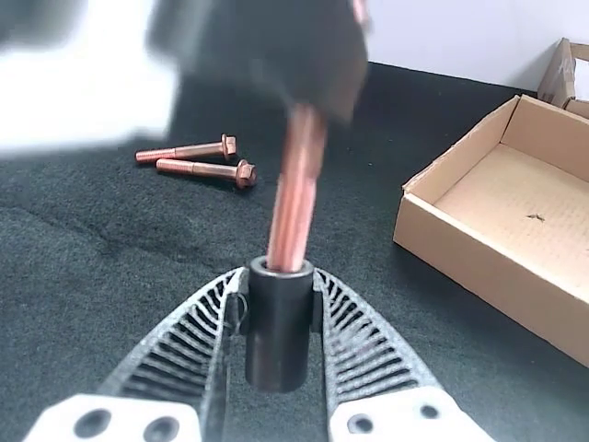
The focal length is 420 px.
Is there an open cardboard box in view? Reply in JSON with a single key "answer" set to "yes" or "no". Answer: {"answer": "yes"}
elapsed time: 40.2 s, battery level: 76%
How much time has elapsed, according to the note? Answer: The elapsed time is 40.2 s.
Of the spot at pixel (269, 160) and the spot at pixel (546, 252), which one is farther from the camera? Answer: spot at pixel (269, 160)
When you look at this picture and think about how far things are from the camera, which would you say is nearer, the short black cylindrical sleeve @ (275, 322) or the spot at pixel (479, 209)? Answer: short black cylindrical sleeve @ (275, 322)
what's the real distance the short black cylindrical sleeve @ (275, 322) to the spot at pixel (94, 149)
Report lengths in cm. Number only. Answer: 29.6
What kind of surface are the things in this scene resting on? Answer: They are resting on a dark, fabric-like surface.
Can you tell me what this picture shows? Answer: A gripper with ribbed fingers holds a black cylinder while a copper-coloured rod meets its top, with two copper-coloured bolts and an open cardboard box on a dark surface nearby.
